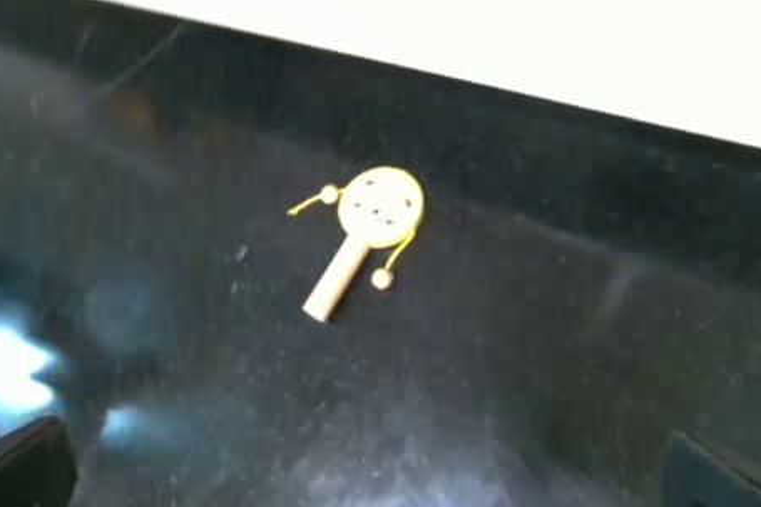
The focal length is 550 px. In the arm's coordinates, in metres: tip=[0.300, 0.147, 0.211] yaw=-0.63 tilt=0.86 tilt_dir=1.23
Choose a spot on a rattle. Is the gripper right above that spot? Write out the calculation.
Rattle: pixel (368, 228)
Spot straight below the gripper: (459, 445)
Gap right in the image: about -0.046 m
Gap up in the image: about 0.120 m
Image right, in the arm's axes = (cos(yaw), sin(yaw)) = (cos(-0.63), sin(-0.63)) = (0.808, -0.589)
Image up, in the arm's axes = (-sin(yaw), cos(yaw)) = (0.589, 0.808)
Move = gap right * image right + gap up * image up = -0.046 * (0.808, -0.589) + 0.120 * (0.589, 0.808) = (0.034, 0.124) m
Target = tip + move = (0.300, 0.147) + (0.034, 0.124) = (0.334, 0.271) m
Length of the move = sqrt(0.034^2 + 0.124^2) = 0.129 m
Lined up (within 0.02 m)? 0.129 >= 0.02, so no
